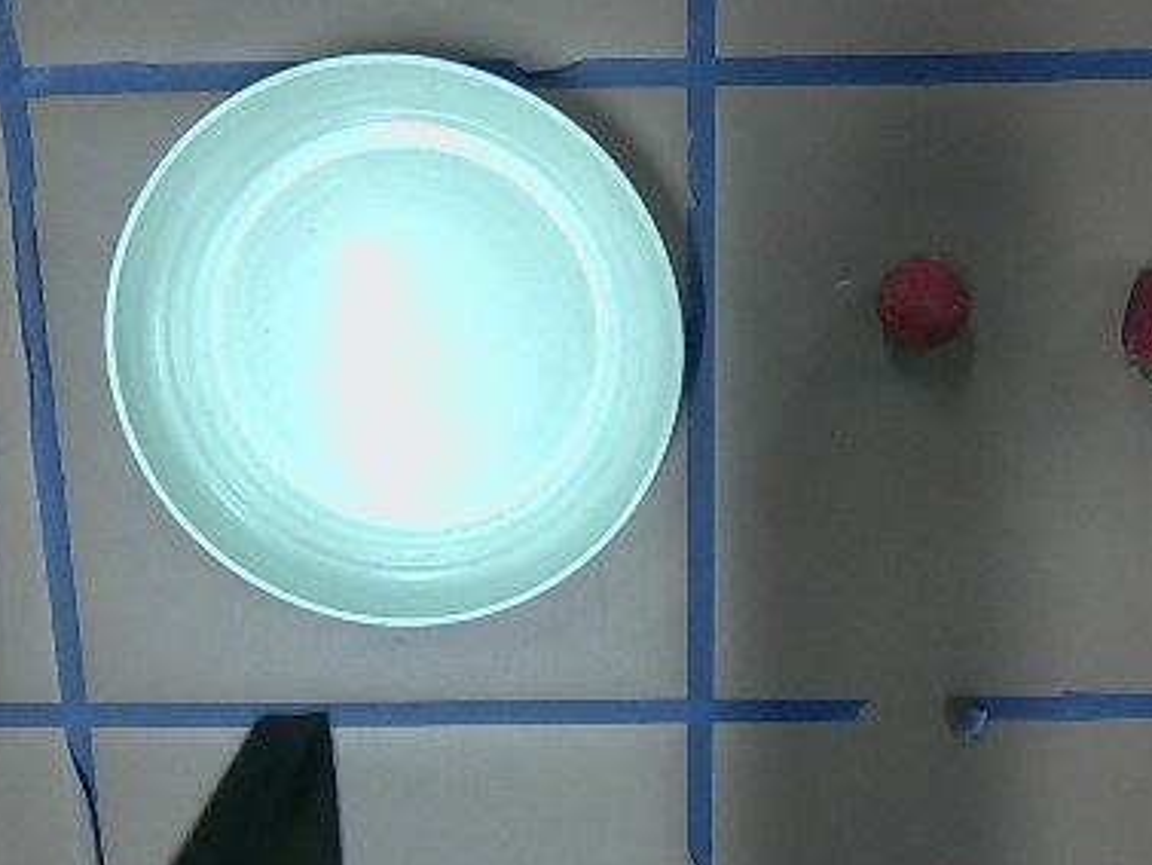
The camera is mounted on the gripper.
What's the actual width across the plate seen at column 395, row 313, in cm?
19.5 cm.
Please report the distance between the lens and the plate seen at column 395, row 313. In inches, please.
19.6 in.
